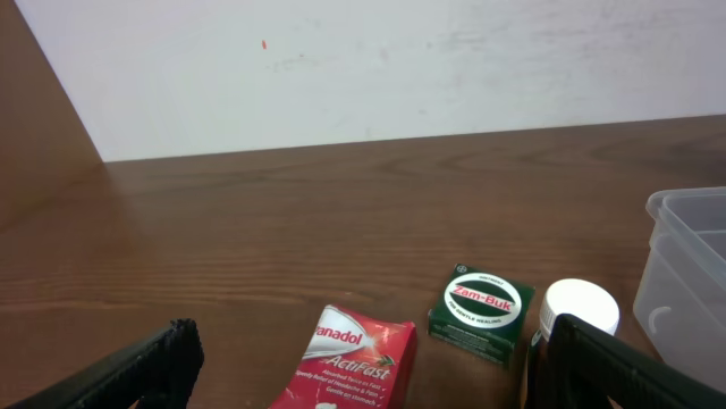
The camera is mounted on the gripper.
In the photo, is the red Panadol packet further right or further left than the green Zam-Buk box at pixel column 478, row 314?

Left

Hey, if someone wanted to slide the white cap at pixel column 575, row 297 so it lines up with the gripper, would they push it right or left in the photo?

Left

is the white cap at pixel column 575, row 297 down or up from the red Panadol packet in the frame

Up

